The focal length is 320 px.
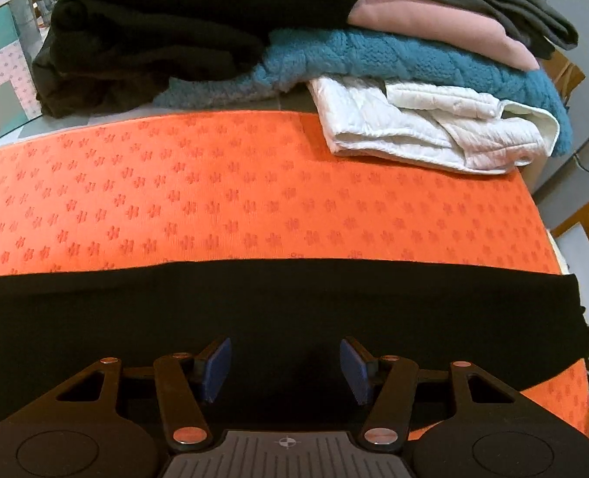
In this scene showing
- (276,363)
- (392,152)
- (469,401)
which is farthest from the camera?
(392,152)

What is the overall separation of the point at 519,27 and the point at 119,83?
1.229 ft

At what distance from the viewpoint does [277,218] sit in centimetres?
23.8

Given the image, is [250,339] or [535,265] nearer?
[250,339]

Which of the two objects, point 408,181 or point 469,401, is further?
point 408,181

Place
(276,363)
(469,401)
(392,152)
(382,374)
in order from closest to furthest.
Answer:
(469,401) < (382,374) < (276,363) < (392,152)

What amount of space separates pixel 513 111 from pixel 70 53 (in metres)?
0.406

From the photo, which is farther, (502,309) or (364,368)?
(502,309)

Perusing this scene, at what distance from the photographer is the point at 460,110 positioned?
24.7 centimetres

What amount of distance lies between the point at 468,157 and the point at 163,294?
11.50 inches

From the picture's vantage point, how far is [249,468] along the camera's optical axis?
0.157 feet

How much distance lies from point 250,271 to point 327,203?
8.5 centimetres

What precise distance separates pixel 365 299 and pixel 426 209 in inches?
4.33

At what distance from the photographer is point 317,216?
0.800ft

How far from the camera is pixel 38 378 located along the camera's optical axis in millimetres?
147

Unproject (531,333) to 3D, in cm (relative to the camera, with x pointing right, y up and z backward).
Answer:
(21.0, -8.0, -21.8)

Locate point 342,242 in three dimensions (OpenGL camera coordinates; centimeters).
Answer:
(3.6, -0.3, -23.6)

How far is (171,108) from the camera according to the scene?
278 mm

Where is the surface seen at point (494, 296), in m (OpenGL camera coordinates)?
(0.168, -0.046, -0.229)

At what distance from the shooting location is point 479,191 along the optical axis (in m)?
0.293

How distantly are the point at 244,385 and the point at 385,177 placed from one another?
206mm

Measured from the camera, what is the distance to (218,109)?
287mm

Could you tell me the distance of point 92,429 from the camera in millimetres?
51
